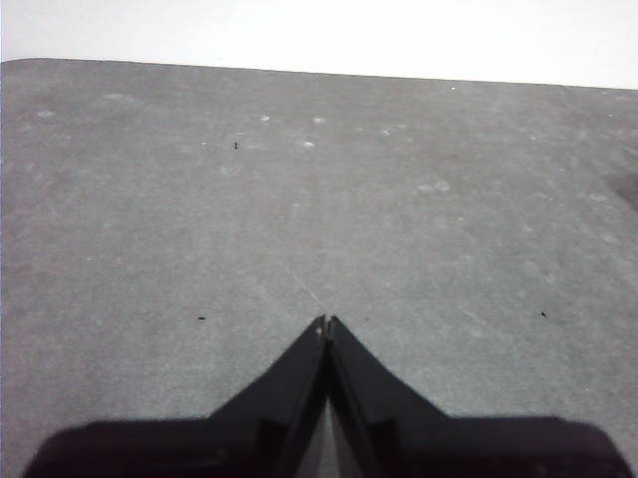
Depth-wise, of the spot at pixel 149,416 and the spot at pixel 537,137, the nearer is the spot at pixel 149,416.
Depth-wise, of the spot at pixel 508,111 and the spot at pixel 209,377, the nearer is the spot at pixel 209,377.
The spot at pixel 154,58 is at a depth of 697 mm.
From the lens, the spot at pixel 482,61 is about 736 mm away.
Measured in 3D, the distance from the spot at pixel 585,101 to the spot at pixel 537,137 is 216 mm.
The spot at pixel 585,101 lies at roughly 702 mm from the camera.
